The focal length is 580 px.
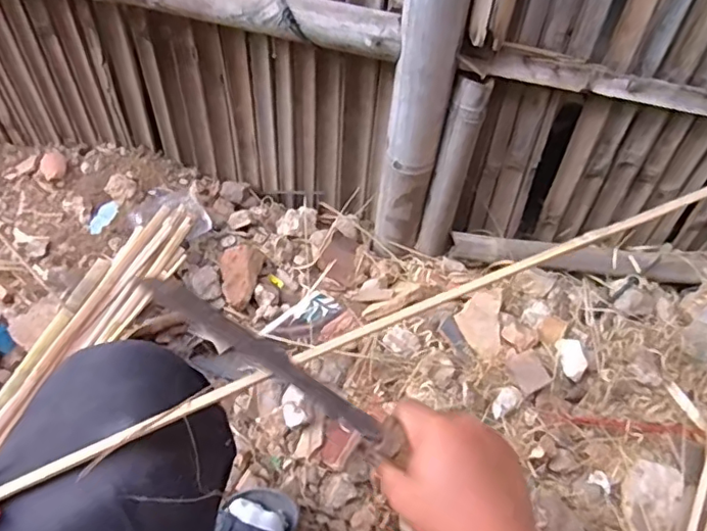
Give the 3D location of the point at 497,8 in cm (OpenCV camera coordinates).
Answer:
(16.6, -29.7, 67.1)

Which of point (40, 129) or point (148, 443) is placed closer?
point (148, 443)

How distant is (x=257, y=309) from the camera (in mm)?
909

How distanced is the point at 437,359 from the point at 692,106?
498 millimetres

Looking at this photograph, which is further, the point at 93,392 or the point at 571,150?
the point at 571,150

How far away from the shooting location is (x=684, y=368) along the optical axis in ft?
3.07

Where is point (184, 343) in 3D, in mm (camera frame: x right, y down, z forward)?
(-262, 121, 899)

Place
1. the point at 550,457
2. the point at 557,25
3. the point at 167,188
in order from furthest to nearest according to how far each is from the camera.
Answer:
the point at 167,188 → the point at 550,457 → the point at 557,25

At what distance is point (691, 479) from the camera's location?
809 millimetres

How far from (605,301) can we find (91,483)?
0.81 metres

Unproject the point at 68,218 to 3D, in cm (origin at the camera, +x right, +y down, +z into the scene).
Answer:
(-47.1, -7.9, 95.9)

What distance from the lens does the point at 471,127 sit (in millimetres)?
791

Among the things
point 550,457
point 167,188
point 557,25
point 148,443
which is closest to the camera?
point 148,443

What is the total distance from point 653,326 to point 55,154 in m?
1.05

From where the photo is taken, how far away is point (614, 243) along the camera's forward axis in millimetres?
975

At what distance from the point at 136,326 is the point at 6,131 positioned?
48.8cm

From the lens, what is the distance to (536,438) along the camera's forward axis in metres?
0.84

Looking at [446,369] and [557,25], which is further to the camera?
[446,369]

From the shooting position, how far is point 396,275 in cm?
96.2

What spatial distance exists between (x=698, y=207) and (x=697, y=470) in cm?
39.5

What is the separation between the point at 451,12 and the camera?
26.56 inches

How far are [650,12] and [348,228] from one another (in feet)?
1.76

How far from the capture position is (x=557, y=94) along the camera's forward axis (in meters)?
0.80
